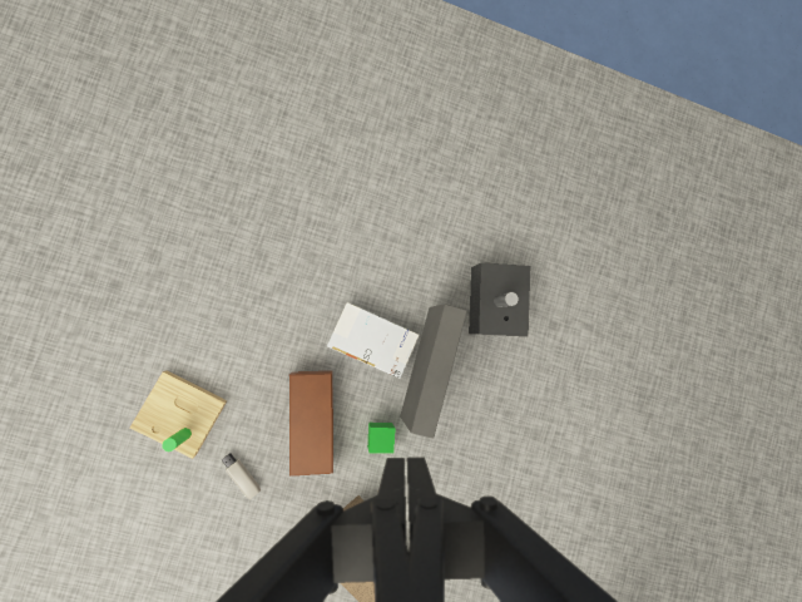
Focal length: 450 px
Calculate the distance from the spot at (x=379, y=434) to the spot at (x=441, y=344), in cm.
12.3
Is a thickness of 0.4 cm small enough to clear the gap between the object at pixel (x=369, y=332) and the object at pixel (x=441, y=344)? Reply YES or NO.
YES
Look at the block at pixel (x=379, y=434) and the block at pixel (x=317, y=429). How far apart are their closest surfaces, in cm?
3.7
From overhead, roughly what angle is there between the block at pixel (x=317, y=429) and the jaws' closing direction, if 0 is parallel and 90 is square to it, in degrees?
89
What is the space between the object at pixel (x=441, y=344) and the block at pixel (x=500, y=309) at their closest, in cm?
2.6
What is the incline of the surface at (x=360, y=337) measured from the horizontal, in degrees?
0
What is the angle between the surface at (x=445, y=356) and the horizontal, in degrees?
0
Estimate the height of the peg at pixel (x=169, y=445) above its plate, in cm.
4.3
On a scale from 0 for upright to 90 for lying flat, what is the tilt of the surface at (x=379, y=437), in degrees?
90
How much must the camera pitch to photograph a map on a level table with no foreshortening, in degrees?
8
